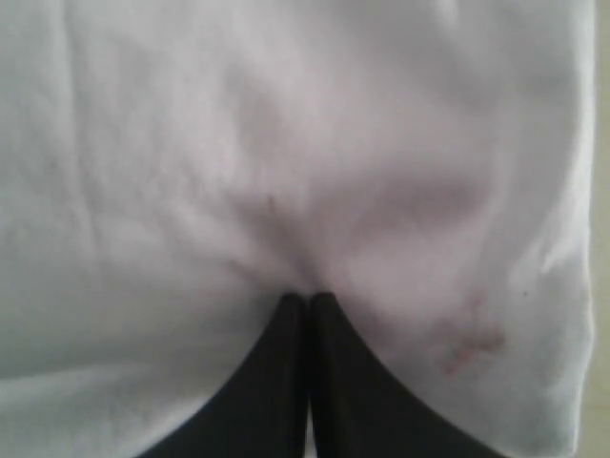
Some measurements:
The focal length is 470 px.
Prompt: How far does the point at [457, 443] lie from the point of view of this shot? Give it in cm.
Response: 6.2 cm

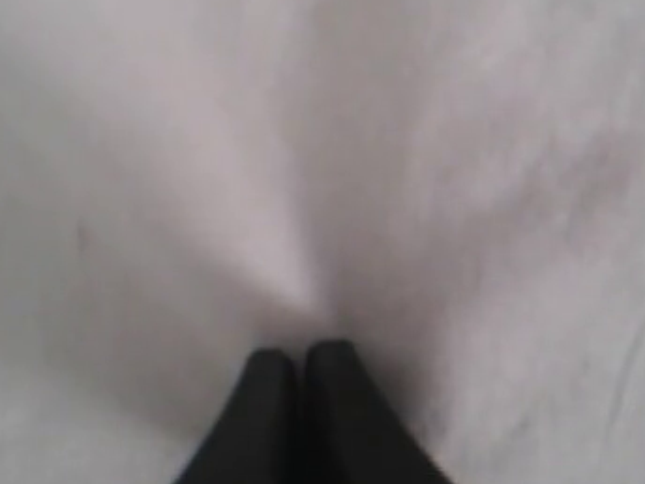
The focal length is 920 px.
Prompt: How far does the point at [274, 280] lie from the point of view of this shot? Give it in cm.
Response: 11.4 cm

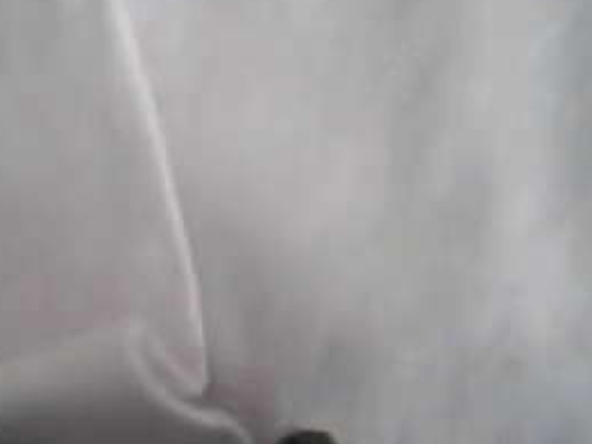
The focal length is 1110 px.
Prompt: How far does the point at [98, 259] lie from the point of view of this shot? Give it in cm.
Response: 13.1 cm

